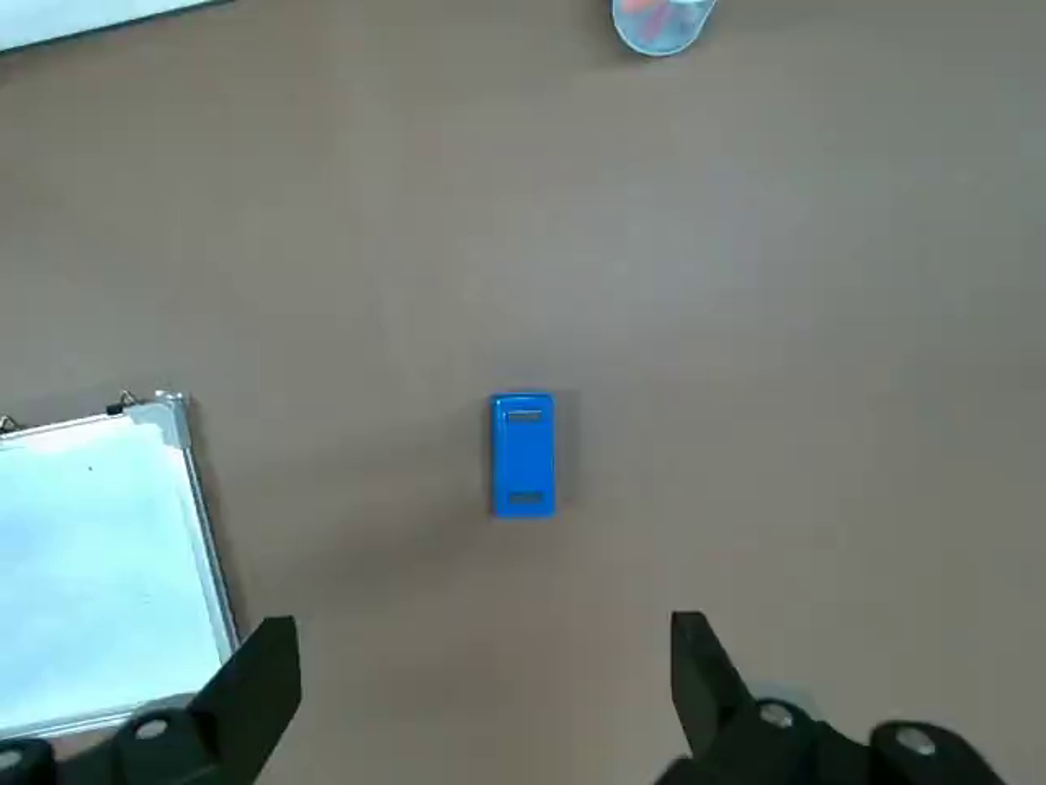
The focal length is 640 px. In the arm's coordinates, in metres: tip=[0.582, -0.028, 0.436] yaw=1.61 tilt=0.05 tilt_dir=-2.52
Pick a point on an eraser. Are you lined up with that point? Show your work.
Eraser: pixel (523, 455)
Going straight down, the gripper lands at: (530, 426)
Gap right in the image ~ -0.006 m
Gap up in the image ~ -0.026 m
Image right, in the arm's axes = (cos(yaw), sin(yaw)) = (cos(1.61), sin(1.61)) = (-0.039, 0.999)
Image up, in the arm's axes = (-sin(yaw), cos(yaw)) = (-0.999, -0.039)
Move = gap right * image right + gap up * image up = -0.006 * (-0.039, 0.999) + (-0.026) * (-0.999, -0.039) = (0.026, -0.005) m
New position = tip + move = (0.582, -0.028) + (0.026, -0.005) = (0.608, -0.033) m
Distance to move = sqrt(0.026**2 + (-0.005)**2) = 0.026 m
Lined up (within 0.02 m)? 0.026 >= 0.02, so no
